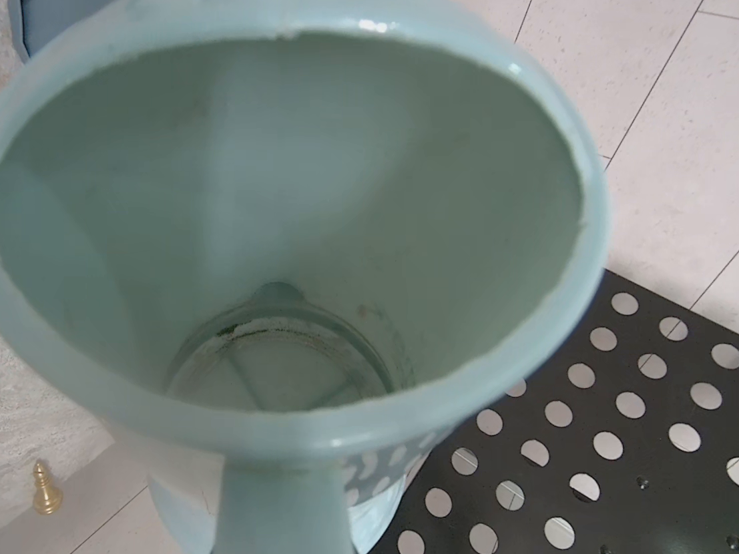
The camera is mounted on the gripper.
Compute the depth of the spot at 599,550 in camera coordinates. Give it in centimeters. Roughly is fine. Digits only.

40

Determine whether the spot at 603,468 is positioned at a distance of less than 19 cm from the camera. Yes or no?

No

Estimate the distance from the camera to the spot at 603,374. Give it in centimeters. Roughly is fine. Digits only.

47

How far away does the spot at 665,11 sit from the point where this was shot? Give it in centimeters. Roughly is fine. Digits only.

45

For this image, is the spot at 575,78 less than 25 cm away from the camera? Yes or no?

No

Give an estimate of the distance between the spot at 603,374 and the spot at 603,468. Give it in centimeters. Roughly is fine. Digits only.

8

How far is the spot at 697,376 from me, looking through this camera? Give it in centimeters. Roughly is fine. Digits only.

47

